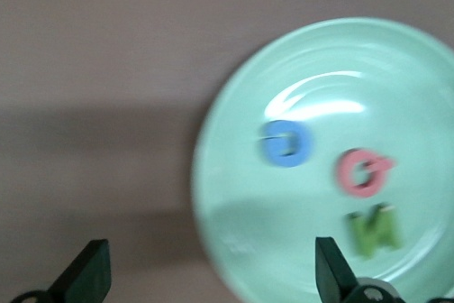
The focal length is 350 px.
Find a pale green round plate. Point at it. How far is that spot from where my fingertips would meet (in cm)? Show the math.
Where the fingertips would meet: pixel (212, 243), depth ≈ 16.4 cm
Pale green round plate: pixel (431, 133), depth ≈ 23.2 cm
Ahead = object depth - fingertip depth = 23.2 - 16.4 = 6.8 cm
Right of the fingertips ≈ 14.3 cm
Down from the fingertips ≈ -4.8 cm
Straight-line distance = √(ahead² + right² + down²) = √(6.8² + 14.3² + (-4.8)²) = 16.5 cm
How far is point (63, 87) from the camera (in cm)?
21.7
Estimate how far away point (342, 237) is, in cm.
23.0
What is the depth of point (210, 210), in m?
0.208
